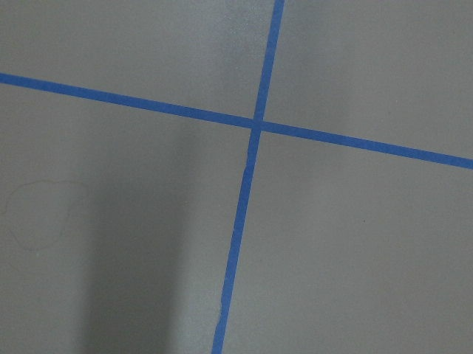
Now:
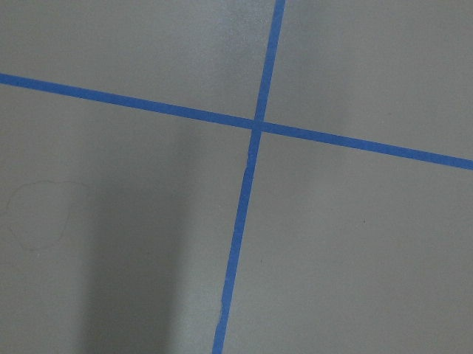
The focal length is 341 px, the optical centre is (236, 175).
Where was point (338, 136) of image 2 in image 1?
[338, 135]
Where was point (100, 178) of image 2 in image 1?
[100, 177]
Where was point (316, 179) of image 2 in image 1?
[316, 178]
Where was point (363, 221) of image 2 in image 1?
[363, 221]
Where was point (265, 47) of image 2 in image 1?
[265, 46]
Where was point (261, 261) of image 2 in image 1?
[261, 261]
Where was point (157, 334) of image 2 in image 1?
[157, 334]
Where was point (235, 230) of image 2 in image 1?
[234, 230]
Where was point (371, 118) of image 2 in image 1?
[371, 117]
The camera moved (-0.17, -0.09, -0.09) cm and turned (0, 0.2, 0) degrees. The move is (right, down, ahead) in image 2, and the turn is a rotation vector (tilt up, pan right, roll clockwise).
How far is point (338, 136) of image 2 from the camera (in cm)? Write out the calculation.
Same point in image 1: (338, 135)
Lens distortion: small
Without the rotation = (338, 135) rotated by (0, -0.2, 0) degrees = (337, 135)
Parallax in x = 337 - 338 = -1 px, too small to triangulate
Depth by eye: about 34.3 cm
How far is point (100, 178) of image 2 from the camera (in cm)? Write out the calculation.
Same point in image 1: (100, 177)
Lens distortion: small
Without the rotation = (100, 177) rotated by (0, -0.2, 0) degrees = (99, 177)
Parallax in x = 99 - 100 = -1 px, too small to triangulate
Depth by eye: about 33.1 cm
